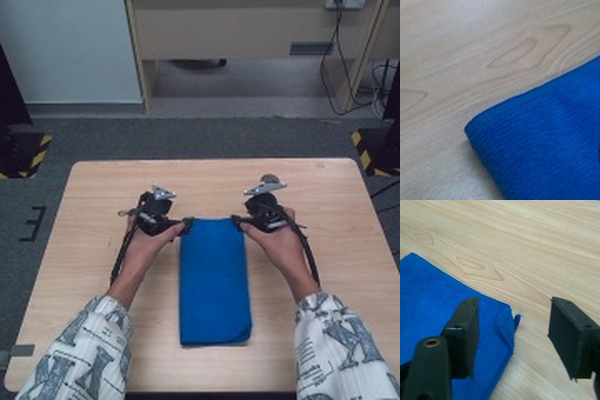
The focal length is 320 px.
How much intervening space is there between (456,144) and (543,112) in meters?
0.045

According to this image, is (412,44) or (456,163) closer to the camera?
(456,163)

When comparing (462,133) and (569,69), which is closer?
(462,133)

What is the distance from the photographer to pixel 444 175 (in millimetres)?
144

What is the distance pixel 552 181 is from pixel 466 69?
7.5 cm

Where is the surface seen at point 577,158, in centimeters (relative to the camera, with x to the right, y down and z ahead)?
(3.3, 2.5, 14.3)

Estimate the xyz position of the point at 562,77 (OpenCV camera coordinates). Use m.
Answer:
(0.033, -0.012, 0.175)

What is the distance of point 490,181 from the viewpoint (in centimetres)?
14.6

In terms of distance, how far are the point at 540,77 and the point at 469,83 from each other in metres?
0.039

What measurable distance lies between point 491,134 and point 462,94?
32mm

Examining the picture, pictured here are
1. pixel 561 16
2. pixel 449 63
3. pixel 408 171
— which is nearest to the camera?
pixel 408 171

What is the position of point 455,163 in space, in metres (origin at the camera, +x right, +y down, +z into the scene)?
(-0.021, 0.030, 0.148)

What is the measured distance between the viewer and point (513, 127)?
0.149 metres

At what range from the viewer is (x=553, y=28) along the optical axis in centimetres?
20.2

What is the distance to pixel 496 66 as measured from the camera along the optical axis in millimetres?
180

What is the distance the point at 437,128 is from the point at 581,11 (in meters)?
0.124

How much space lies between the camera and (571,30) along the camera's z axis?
0.203 meters

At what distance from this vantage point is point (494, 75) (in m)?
0.177

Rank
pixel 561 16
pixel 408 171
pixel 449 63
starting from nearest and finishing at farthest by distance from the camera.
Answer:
pixel 408 171
pixel 449 63
pixel 561 16

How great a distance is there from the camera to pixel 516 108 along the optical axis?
0.506 ft

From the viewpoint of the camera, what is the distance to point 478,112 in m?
0.164

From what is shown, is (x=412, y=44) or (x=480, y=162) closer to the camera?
(x=480, y=162)

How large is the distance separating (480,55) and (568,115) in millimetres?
60
